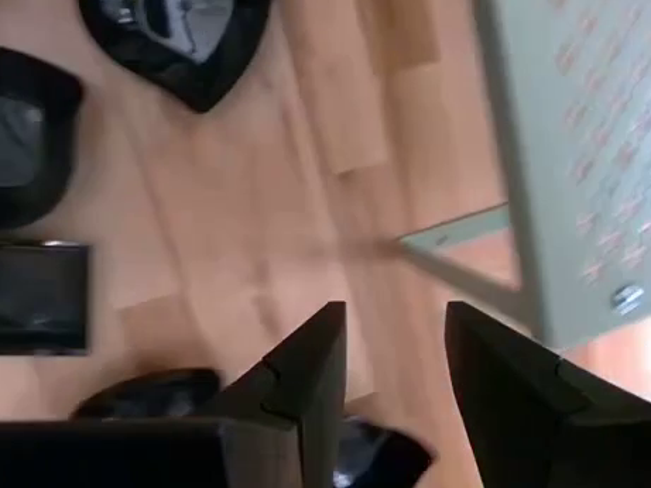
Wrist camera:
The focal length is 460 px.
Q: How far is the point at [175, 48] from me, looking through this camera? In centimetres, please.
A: 22 cm
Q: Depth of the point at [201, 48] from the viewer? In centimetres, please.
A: 23 cm
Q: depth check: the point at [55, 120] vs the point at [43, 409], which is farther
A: The point at [43, 409]
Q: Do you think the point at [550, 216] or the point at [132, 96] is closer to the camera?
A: The point at [550, 216]
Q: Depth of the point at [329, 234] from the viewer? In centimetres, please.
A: 28 cm
